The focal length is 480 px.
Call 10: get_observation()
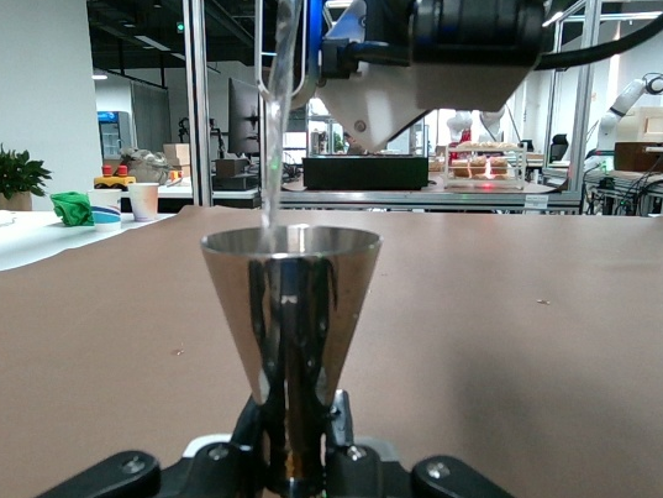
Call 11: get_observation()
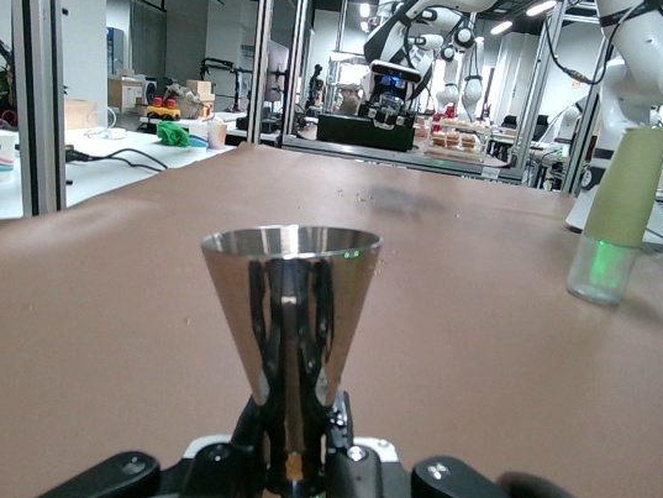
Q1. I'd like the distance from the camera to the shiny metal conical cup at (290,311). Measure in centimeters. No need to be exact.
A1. In this image, the depth of the shiny metal conical cup at (290,311) is roughly 11cm.

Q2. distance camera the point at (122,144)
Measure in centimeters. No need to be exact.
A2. The z-distance from the camera to the point at (122,144) is 148cm.

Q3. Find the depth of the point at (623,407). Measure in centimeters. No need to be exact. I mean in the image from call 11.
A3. Looking through the camera, the point at (623,407) is about 41cm away.

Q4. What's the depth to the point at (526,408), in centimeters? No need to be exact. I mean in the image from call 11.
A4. In camera coordinates, the point at (526,408) has a depth of 39cm.

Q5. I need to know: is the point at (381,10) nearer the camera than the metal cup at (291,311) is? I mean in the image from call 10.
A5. No.

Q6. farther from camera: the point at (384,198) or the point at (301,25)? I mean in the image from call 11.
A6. As for the point at (384,198) and the point at (301,25), the farther away is the point at (301,25).

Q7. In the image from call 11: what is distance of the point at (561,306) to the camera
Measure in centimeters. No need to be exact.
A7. The z-distance from the camera to the point at (561,306) is 63cm.

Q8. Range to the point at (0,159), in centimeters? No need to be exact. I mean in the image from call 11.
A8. The estimated depth of the point at (0,159) from the camera is 87cm.

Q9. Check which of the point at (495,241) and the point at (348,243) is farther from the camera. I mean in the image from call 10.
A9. Depth comparison of the point at (495,241) and the point at (348,243): the farther is the point at (495,241).

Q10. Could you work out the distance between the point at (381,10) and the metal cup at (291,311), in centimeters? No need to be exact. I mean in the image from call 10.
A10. Measured point to point, the point at (381,10) and the metal cup at (291,311) are 18cm apart.

